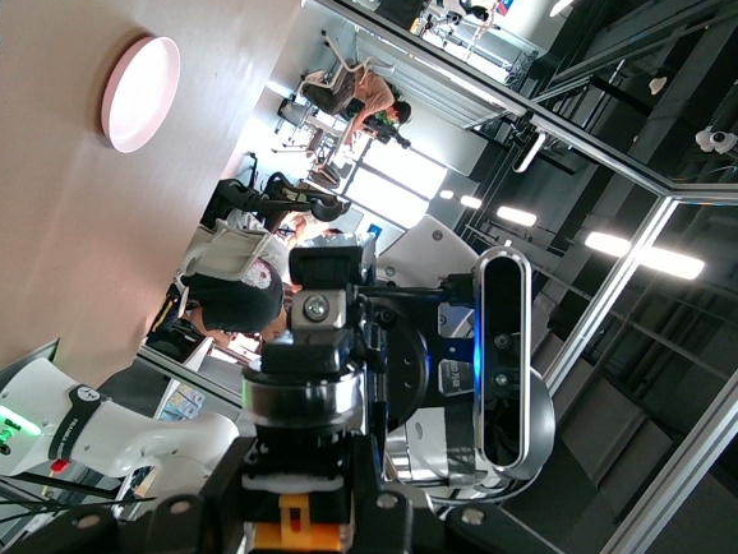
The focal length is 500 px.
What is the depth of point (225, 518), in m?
0.12
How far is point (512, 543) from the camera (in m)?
0.10
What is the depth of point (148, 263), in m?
1.22
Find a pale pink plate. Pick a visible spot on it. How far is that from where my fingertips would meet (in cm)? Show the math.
Where the fingertips would meet: pixel (302, 463), depth ≈ 16.4 cm
Pale pink plate: pixel (141, 91), depth ≈ 73.4 cm
Ahead = object depth - fingertip depth = 73.4 - 16.4 = 57.0 cm
Right of the fingertips ≈ -27.7 cm
Down from the fingertips ≈ -33.8 cm
Total distance = √(ahead² + right² + down²) = √(57.0² + (-27.7)² + (-33.8)²) = 71.8 cm
